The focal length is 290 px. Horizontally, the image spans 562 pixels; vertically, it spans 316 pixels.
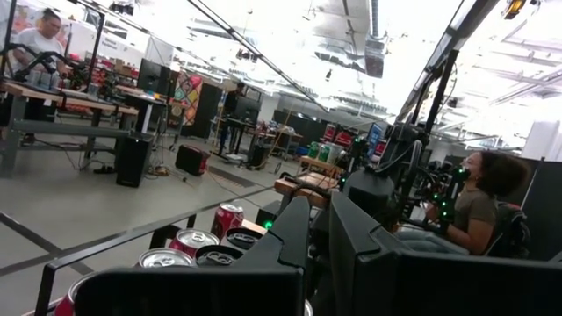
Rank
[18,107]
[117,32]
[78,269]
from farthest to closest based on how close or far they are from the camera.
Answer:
[117,32] > [18,107] > [78,269]

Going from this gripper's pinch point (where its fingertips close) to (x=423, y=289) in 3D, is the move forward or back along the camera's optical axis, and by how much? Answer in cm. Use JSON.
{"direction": "back", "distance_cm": 6.5}

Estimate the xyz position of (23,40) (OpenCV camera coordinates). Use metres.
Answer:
(-2.580, -1.189, 2.802)

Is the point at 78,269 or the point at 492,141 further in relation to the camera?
the point at 492,141

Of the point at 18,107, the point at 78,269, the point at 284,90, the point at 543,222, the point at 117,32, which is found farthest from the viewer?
the point at 284,90

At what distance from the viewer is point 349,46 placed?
5197mm

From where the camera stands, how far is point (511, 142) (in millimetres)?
4549

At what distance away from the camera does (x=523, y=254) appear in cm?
192.1

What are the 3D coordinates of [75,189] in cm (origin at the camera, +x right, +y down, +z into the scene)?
(-213.5, 29.7, 289.3)

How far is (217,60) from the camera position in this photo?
219.27 inches

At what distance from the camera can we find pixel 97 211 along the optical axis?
2.566m

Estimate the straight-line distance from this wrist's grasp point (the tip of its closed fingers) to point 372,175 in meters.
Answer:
0.326

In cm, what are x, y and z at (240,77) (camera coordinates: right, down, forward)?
(-84.9, -164.7, 566.3)

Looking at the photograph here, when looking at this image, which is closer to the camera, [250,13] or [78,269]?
[78,269]

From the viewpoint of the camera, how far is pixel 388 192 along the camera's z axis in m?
0.370

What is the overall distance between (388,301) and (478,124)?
577.7 cm

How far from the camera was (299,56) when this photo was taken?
5.412m

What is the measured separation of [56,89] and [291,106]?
3791 millimetres

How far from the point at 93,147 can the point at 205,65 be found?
2.872 metres

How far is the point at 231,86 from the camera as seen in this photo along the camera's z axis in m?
5.709

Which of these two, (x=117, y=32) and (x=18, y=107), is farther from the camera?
(x=117, y=32)

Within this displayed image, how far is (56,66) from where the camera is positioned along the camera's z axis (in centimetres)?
304.8

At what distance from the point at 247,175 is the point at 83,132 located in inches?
111.21

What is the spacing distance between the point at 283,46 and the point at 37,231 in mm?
4691

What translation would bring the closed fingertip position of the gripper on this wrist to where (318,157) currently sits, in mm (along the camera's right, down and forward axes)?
(264, -40, 2091)

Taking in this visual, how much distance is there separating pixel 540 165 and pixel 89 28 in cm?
611.1

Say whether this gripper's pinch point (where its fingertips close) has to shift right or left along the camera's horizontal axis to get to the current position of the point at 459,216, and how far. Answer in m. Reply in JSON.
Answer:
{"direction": "right", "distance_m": 1.122}
